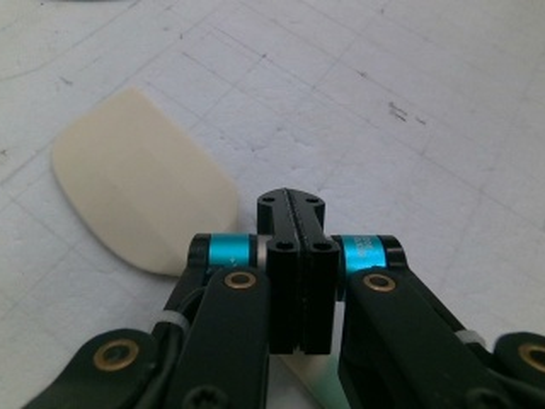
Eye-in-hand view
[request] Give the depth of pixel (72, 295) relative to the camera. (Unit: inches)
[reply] 3.8
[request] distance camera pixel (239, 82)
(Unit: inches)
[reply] 5.5
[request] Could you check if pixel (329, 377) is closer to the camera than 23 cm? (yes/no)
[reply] Yes.
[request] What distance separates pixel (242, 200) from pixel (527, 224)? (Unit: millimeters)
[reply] 100
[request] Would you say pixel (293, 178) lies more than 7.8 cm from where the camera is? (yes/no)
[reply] Yes.
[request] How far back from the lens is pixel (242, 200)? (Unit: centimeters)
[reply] 11.9
